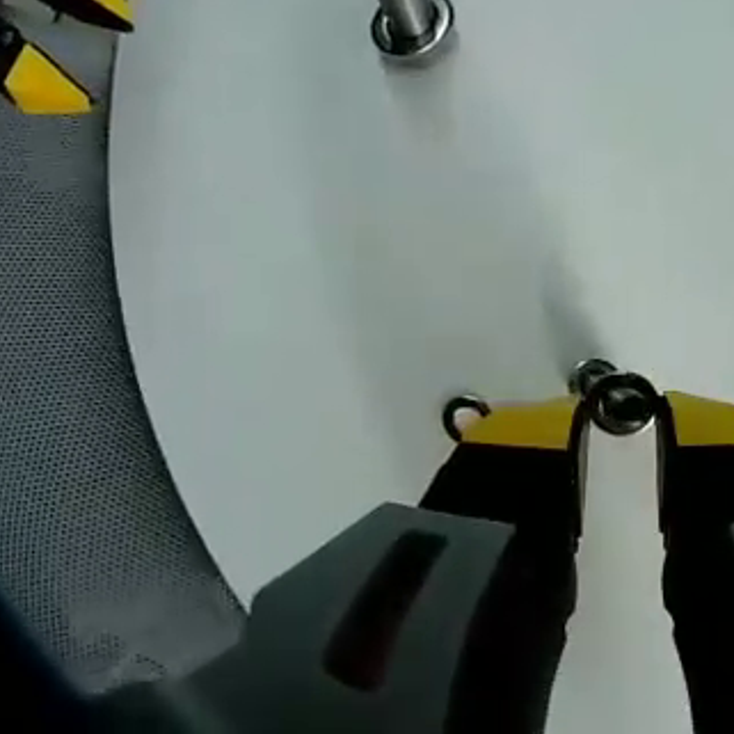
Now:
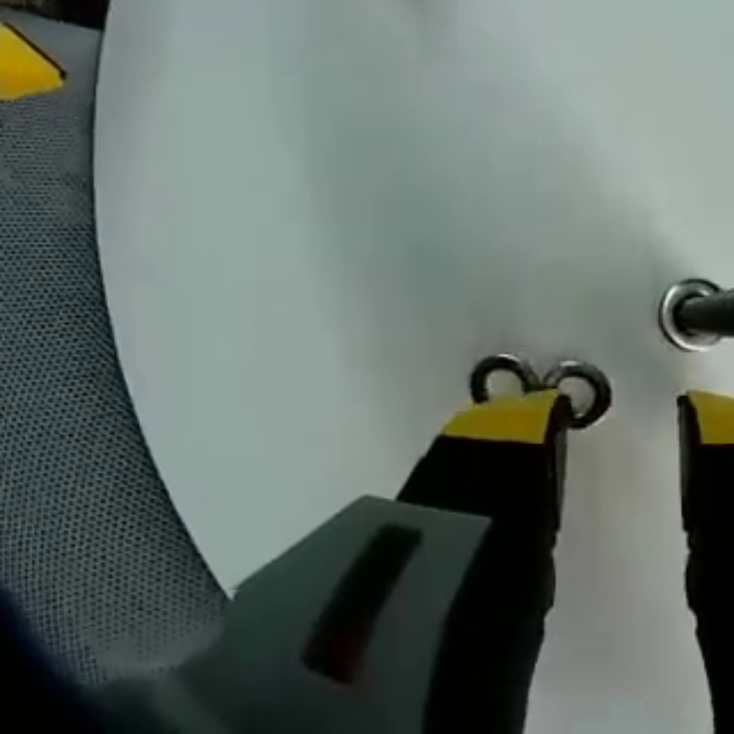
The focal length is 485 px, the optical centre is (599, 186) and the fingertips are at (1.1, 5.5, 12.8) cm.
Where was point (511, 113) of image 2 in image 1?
[489, 202]
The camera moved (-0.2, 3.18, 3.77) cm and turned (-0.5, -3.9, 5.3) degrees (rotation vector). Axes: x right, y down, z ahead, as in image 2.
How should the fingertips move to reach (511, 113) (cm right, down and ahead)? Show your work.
Same point in image 1: (489, 202)
Lens distortion: small
Corrected for the turn = (489, 202) rotated by (0.5, 3.9, -5.3) degrees = (525, 206)
Parallax in y = 206 − 113 = 93 px
Pixels from centre = 206 − 186 = 20 px
Depth = (focal length × move down − pixels from centre × move ahead) / parallax = (485 × 3.18 − 20 × 3.77) / 93 = (1542.3 − 75.4) / 93 = 1466.9 / 93 = 15.8 cm
Right of the camera = (x − centre x) × depth / focal length = (511 − 599) × 15.8 / 485 = -2.9 cm
Down from the camera = (y − centre y) × depth / focal length = (113 − 186) × 15.8 / 485 = -2.4 cm
From the fingertips = (right, down, depth) − fingertips = (-2.9, -2.4, 15.8) − (1.1, 5.5, 12.8) = (-4.0, -7.9, 3.0) cm
Would closing now pinch that exact spot? no
